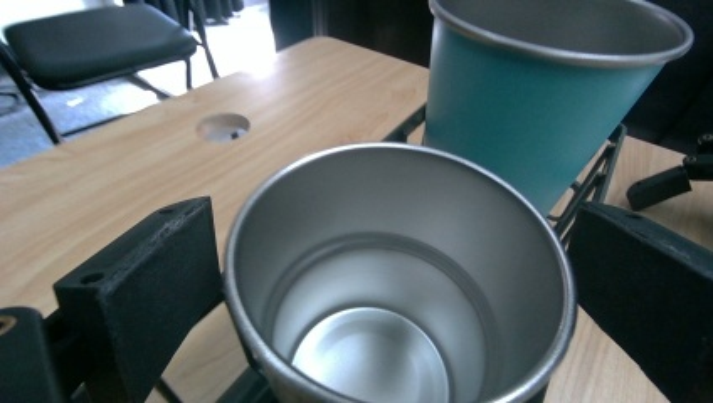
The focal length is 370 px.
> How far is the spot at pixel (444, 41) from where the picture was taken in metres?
0.125 metres
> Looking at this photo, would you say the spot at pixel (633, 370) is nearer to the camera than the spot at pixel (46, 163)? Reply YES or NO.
YES
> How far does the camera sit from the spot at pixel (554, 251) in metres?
0.077 metres
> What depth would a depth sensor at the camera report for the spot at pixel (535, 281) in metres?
0.087 metres
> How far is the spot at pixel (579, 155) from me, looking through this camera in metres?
0.130 metres
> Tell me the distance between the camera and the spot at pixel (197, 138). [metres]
0.330 metres
